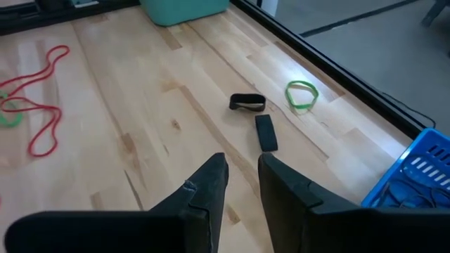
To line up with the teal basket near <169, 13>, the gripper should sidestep left.
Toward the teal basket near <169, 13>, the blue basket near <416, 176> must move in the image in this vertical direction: up.
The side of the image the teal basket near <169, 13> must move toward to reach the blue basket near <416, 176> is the right.
